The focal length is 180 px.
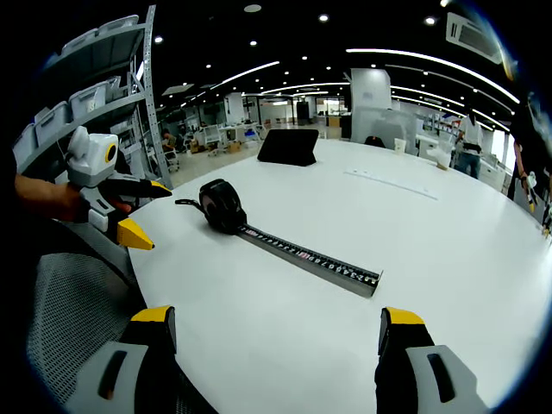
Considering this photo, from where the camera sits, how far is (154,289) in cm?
20.6

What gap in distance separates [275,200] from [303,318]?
27.0cm

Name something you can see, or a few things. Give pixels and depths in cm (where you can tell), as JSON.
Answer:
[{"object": "mesh chair", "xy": [82, 310]}, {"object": "tape measure", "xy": [222, 204], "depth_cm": 28.2}]

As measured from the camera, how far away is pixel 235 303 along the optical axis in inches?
7.55

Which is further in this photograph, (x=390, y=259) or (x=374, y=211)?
(x=374, y=211)

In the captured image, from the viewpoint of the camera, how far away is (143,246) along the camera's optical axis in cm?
15.9

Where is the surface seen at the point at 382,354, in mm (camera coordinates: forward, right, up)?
(63, 53, -69)

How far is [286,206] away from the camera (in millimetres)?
369

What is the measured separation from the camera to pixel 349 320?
160 mm

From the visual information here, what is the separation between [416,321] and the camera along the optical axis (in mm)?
69

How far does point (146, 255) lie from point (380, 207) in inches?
18.79

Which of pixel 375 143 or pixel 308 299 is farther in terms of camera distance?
pixel 375 143

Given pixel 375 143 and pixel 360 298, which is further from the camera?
pixel 375 143

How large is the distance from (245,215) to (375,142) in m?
1.05

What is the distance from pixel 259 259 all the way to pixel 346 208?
204mm

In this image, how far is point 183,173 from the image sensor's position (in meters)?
2.90

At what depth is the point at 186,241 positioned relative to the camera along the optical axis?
0.29m

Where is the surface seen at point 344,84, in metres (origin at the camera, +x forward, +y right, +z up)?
(4.140, 1.978, 4.054)
